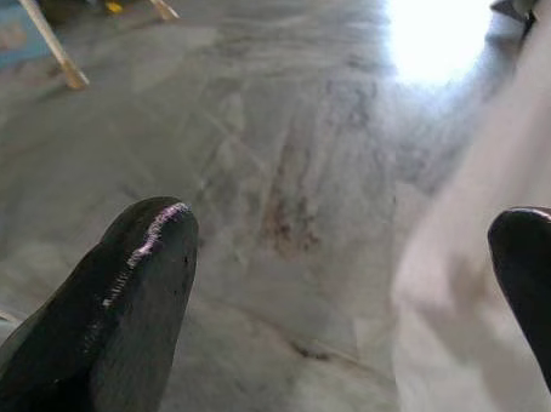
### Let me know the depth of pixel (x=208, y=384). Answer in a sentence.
Measured from the camera, pixel (x=208, y=384) is 88 cm away.

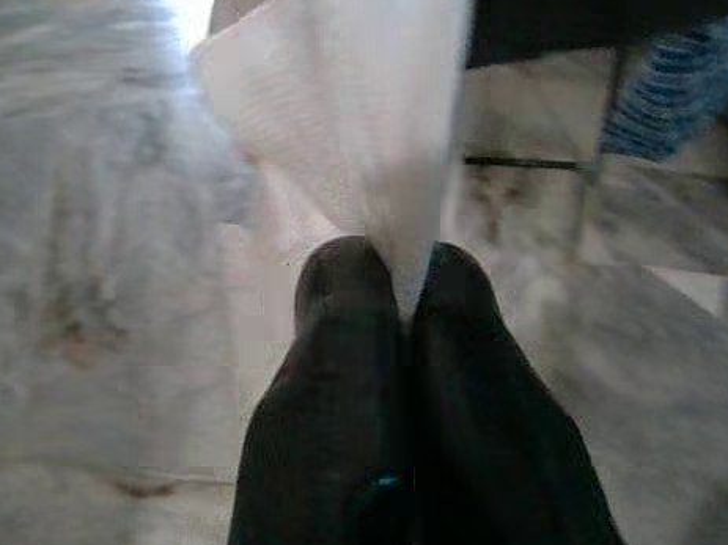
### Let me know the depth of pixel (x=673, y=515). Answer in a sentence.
Measured from the camera, pixel (x=673, y=515) is 90 cm away.

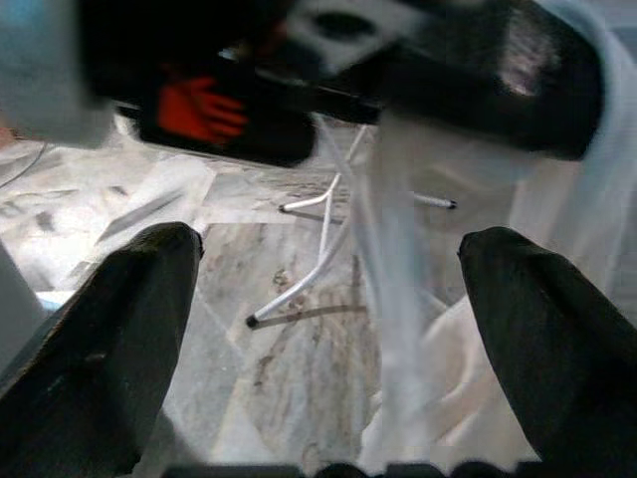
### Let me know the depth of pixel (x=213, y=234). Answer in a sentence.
Measured from the camera, pixel (x=213, y=234) is 130 cm away.

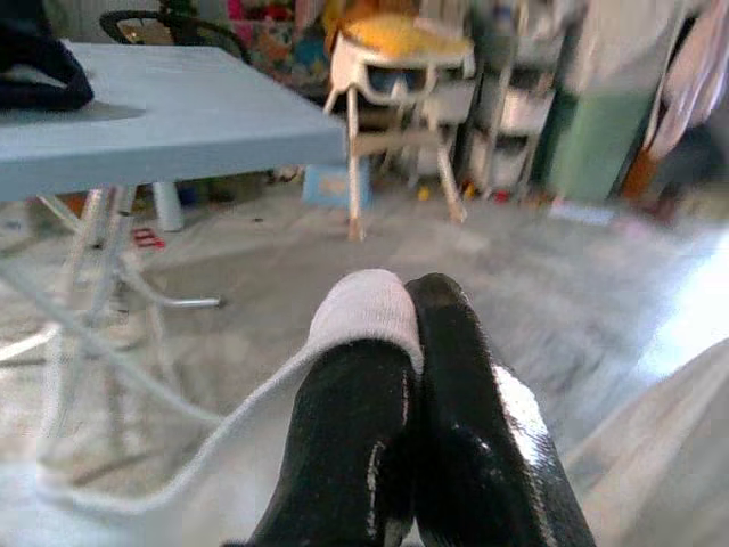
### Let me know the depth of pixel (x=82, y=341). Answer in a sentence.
Measured from the camera, pixel (x=82, y=341) is 78 cm away.

